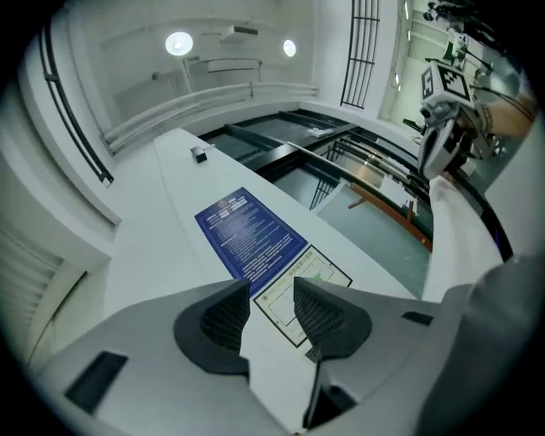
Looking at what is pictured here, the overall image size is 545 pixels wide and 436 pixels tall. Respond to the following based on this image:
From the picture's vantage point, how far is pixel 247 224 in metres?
0.548

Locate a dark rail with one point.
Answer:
(487, 222)

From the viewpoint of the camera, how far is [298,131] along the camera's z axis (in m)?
2.482

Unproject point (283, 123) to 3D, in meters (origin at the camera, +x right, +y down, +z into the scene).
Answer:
(0.305, -2.389, 2.903)

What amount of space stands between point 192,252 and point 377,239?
4.233 feet

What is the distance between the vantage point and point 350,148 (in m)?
1.678

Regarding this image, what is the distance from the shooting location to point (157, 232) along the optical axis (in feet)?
1.742

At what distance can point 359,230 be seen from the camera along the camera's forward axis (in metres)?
0.952

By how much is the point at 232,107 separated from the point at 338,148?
243.5cm

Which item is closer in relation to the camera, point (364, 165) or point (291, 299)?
point (291, 299)

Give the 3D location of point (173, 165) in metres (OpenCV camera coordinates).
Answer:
(-0.833, -0.425, 0.903)

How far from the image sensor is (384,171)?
56.91 inches

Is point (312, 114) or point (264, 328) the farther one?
point (312, 114)

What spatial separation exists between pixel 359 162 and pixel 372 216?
3.344 ft

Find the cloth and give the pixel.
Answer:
(459, 247)

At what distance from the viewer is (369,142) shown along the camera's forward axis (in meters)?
2.003

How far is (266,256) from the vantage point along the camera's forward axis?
46.3 cm

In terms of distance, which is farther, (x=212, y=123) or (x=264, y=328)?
(x=212, y=123)

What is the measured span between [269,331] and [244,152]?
2134 millimetres
